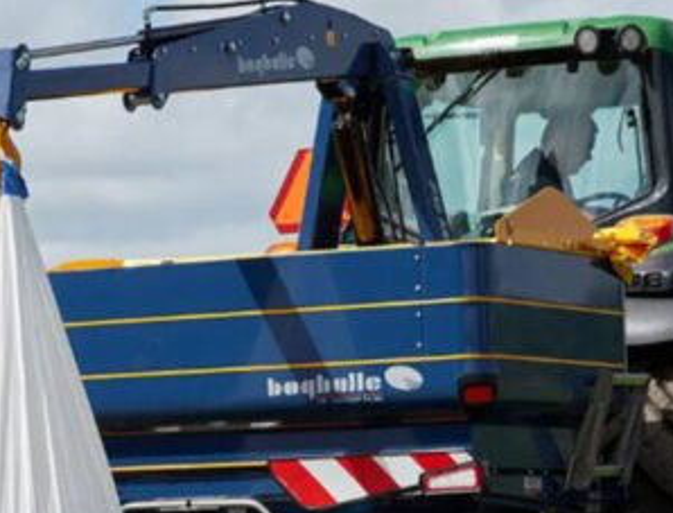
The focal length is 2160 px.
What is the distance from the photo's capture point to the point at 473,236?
846 centimetres

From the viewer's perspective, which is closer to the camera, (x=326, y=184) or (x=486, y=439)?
(x=486, y=439)

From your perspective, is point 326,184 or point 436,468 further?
point 326,184

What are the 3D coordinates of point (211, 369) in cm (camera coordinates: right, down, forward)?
(-42, 38, 718)

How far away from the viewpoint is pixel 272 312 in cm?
707

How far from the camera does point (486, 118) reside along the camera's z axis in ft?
28.7

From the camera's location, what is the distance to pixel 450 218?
8.59 metres

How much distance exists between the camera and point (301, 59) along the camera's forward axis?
24.6ft

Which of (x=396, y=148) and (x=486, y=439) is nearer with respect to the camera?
(x=486, y=439)

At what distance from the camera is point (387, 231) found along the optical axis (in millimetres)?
8471

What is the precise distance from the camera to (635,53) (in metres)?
8.40

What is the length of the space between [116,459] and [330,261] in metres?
1.12

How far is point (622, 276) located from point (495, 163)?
1.27m

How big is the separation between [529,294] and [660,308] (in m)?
0.98

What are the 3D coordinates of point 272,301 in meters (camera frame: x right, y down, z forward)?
(-0.21, 0.15, 7.07)

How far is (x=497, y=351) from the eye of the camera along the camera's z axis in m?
6.78

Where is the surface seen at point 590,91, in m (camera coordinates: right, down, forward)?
(1.01, -0.65, 8.54)

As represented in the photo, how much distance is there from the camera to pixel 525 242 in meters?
7.06

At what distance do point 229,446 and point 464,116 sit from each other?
2175mm

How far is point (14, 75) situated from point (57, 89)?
0.21m

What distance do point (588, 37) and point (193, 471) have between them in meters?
2.44
